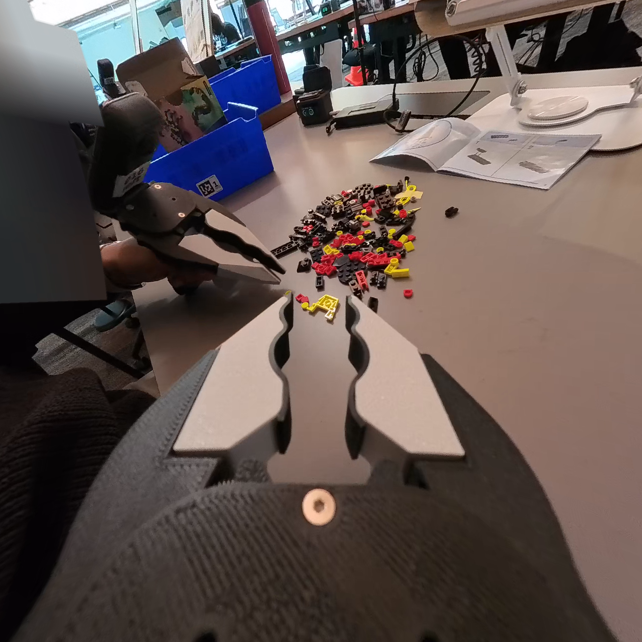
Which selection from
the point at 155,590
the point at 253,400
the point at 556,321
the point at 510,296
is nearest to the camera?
the point at 155,590

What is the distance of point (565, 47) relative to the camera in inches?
54.05

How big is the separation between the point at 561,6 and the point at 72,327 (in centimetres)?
247.9

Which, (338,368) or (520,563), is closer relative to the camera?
(520,563)

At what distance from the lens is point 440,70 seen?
2.332m

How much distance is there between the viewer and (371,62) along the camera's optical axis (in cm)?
216.2

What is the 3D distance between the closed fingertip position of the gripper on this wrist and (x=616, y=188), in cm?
32.1

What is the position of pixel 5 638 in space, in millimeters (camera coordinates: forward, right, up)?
(121, -141, -142)

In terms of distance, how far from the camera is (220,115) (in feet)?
1.779

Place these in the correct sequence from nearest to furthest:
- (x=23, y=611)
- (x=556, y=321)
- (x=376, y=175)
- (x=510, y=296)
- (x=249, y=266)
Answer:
(x=23, y=611) → (x=556, y=321) → (x=510, y=296) → (x=249, y=266) → (x=376, y=175)

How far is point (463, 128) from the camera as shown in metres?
0.387

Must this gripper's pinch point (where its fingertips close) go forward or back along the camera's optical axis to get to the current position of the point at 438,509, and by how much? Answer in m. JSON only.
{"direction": "back", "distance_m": 0.103}

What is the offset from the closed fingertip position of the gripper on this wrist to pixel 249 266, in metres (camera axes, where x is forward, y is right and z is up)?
(0.119, -0.072, 0.040)

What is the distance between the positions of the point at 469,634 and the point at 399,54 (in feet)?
9.221

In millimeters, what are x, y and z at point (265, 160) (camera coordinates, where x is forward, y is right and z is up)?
(527, -108, 314)

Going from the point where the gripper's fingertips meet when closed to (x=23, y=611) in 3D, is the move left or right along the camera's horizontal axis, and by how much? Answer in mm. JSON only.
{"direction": "left", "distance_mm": 143}

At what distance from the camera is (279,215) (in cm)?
42.4

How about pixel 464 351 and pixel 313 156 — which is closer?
pixel 464 351

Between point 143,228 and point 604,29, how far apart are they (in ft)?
7.246

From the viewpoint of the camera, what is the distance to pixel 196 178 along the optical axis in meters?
0.488

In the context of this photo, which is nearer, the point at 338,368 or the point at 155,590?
the point at 155,590

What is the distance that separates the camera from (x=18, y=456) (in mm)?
156

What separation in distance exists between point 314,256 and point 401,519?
0.971 feet

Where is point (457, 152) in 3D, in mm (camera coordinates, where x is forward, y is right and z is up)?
(378, 191, 236)

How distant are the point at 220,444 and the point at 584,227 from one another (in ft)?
1.090

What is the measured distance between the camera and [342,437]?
0.620 feet

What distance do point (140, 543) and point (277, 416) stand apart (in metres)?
0.034
